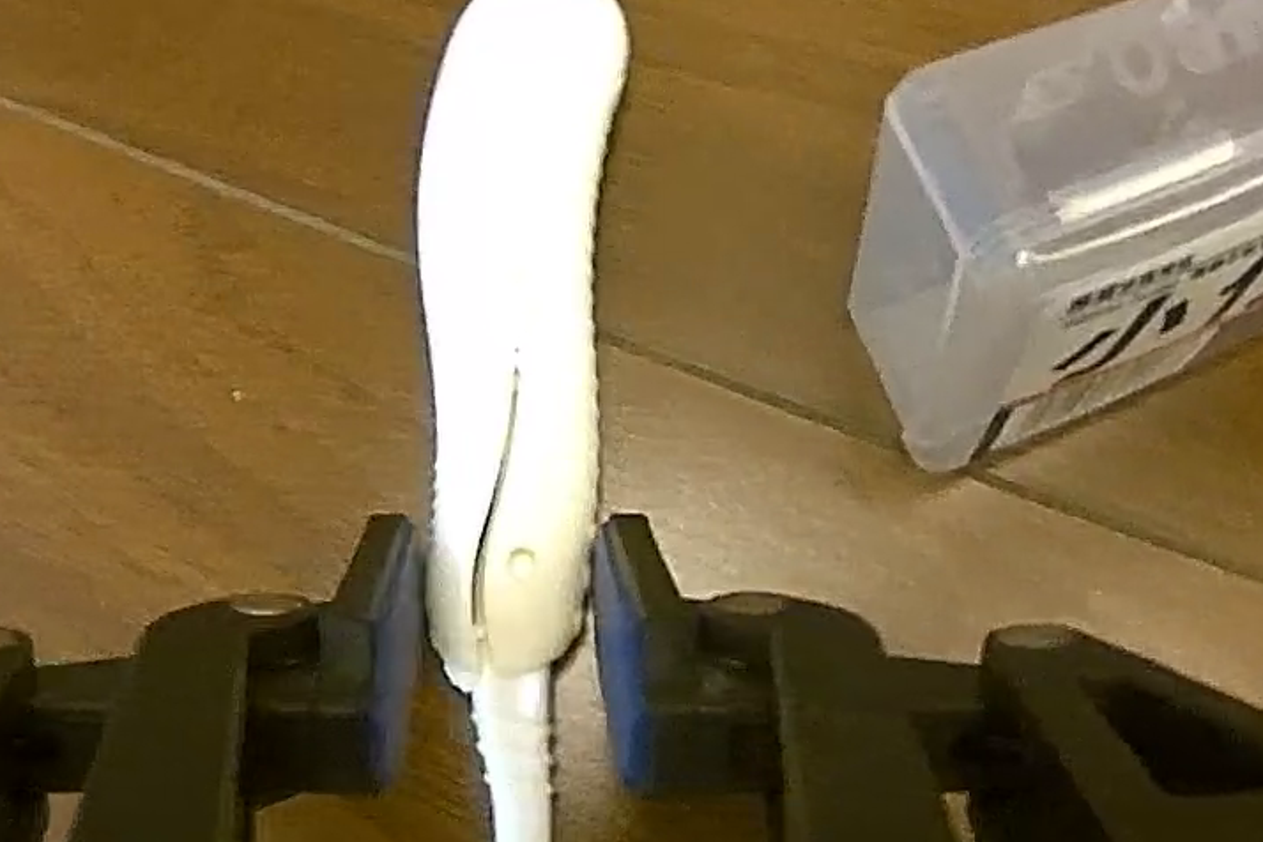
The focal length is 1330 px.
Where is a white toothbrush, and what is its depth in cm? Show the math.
Position in the image: (520, 236)
Endpoints: (432, 418), (600, 429)
Span in the image = sqrt((600 - 432)^2 + (429 - 418)^2) = 168 px
Actual span: about 2.0 cm
Depth = focal length * actual span / span in the image = 1330 * 2.0 / 168 = 15.8 cm
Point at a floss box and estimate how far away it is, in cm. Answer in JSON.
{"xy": [1171, 236], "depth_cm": 12.7}
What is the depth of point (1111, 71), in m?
0.131
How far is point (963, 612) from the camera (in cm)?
16.8
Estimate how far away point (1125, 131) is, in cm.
12.8
